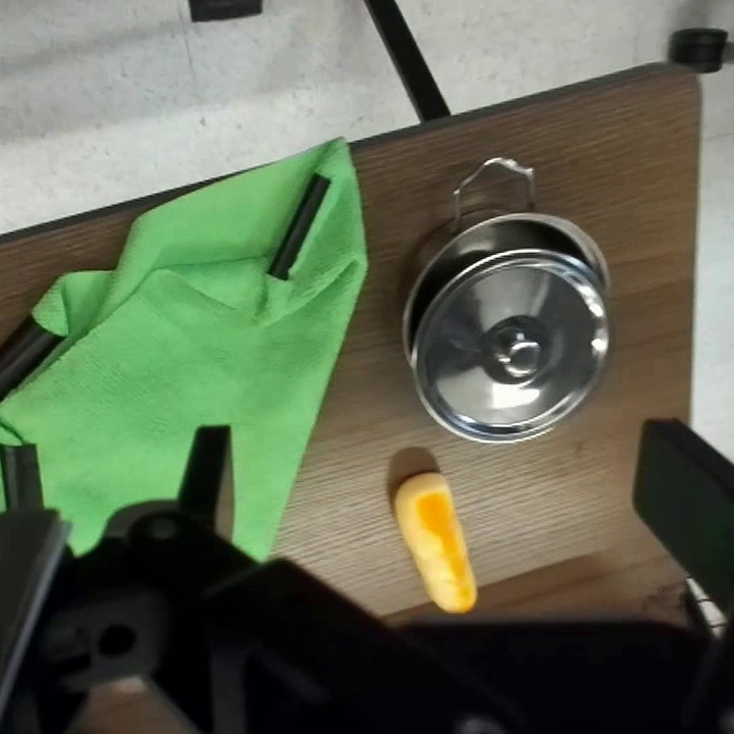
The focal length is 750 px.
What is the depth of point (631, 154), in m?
0.339
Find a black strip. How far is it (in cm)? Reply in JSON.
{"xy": [29, 345], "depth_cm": 33.4}
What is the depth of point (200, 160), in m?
0.937
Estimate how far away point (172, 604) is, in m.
0.102
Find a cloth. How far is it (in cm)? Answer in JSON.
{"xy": [201, 339], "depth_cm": 35.2}
